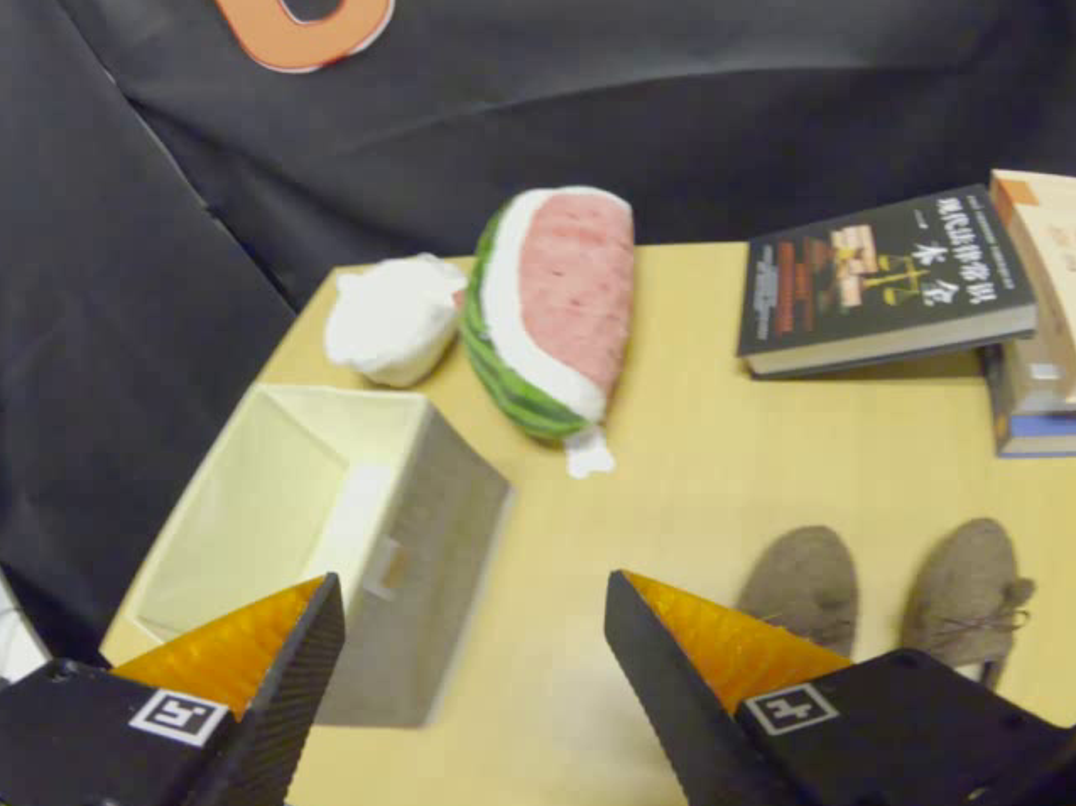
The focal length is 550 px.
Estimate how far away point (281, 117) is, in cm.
76.0
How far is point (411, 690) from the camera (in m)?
0.312
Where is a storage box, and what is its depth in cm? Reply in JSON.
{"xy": [347, 489], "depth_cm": 51.9}
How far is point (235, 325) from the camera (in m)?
1.058
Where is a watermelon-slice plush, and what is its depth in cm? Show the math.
Pixel: (549, 291)
Opposite edges: (462, 314), (627, 337)
Size in the image = sqrt((627 - 462)^2 + (337 - 314)^2) = 167 px
Real size: about 14.1 cm
Distance = focal length * real size / size in the image = 550 * 14.1 / 167 = 46.4 cm
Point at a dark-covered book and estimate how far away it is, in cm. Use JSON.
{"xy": [887, 283], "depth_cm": 35.2}
